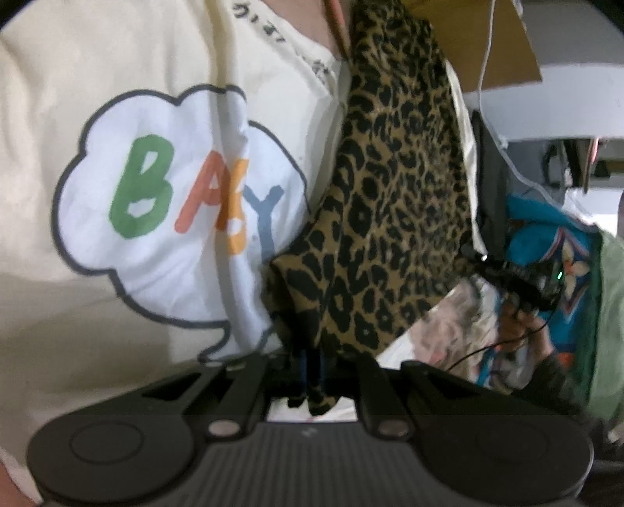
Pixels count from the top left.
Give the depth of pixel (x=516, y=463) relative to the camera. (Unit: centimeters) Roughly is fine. 4
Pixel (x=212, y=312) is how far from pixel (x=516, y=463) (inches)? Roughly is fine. 5
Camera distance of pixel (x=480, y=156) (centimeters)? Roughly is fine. 48
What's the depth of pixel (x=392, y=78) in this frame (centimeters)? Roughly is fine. 23
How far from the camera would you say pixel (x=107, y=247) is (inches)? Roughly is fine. 4
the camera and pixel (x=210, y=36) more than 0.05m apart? Yes.
